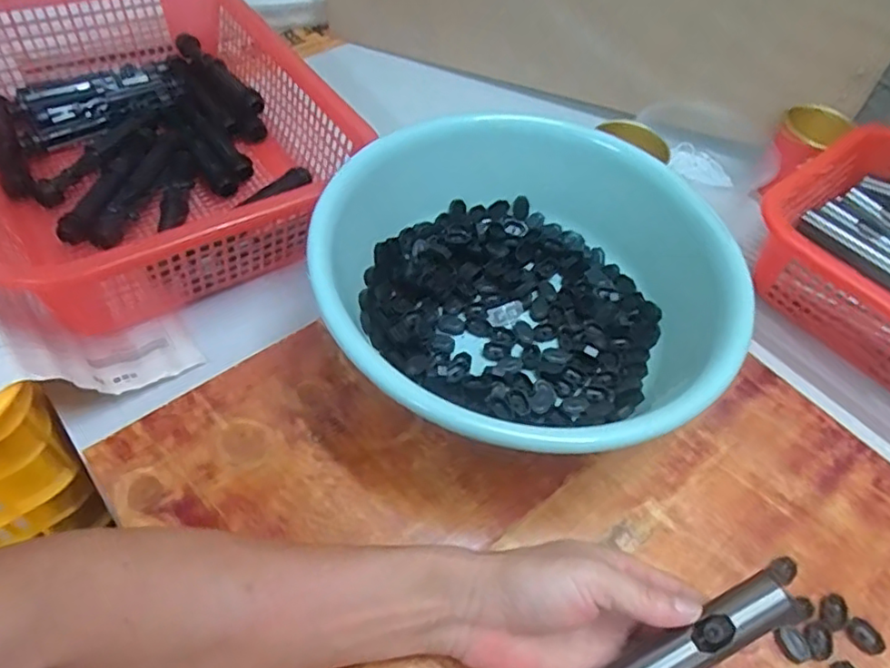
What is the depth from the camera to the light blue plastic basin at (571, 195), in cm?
45.8
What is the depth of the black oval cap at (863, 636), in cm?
38.5
